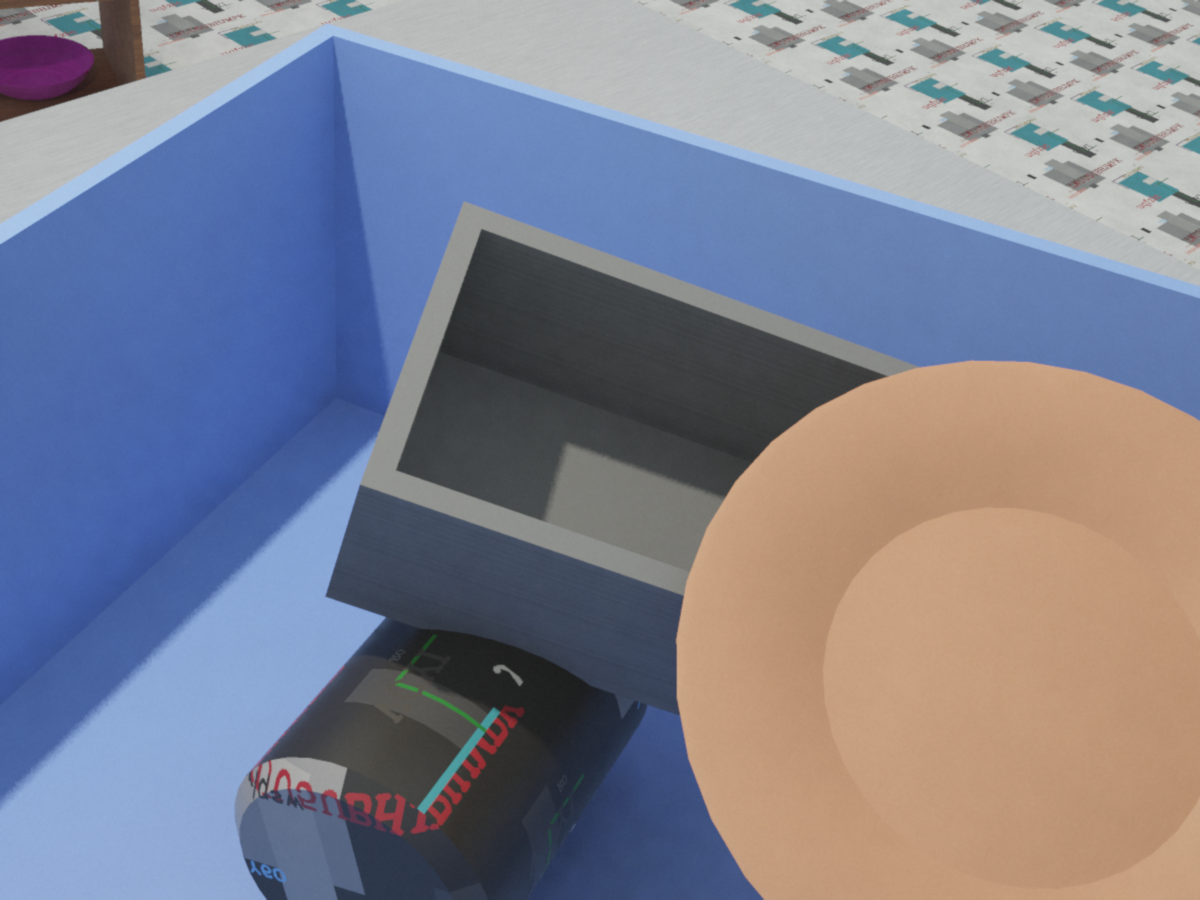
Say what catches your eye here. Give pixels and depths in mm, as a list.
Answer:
- bin (574,444): 549 mm

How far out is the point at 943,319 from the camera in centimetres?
57.7

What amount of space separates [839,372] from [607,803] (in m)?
0.166

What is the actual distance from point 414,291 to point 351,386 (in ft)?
0.216

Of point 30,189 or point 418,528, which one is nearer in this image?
point 418,528

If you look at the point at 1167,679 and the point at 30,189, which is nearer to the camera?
the point at 1167,679

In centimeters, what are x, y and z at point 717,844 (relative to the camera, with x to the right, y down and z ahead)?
(3.9, 13.0, 55.6)

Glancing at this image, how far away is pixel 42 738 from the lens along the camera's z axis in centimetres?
56.6

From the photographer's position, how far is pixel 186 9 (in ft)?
8.887

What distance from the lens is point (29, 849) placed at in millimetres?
530

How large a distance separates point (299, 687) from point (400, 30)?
555mm

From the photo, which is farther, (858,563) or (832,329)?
(832,329)

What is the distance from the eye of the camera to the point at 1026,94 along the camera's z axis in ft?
8.974

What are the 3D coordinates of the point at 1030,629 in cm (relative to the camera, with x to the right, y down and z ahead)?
(11.6, 4.8, 45.6)

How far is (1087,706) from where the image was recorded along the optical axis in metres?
0.448

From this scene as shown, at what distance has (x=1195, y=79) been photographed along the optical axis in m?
2.841

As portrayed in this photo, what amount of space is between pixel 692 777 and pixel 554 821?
0.098 m

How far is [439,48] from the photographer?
3.338ft
